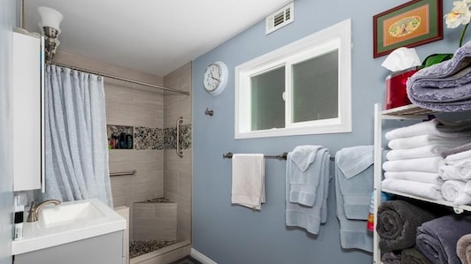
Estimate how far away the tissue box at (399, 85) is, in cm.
87.7
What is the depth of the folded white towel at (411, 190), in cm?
80.7
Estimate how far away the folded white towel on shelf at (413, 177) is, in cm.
79.5
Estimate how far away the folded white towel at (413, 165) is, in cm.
79.5
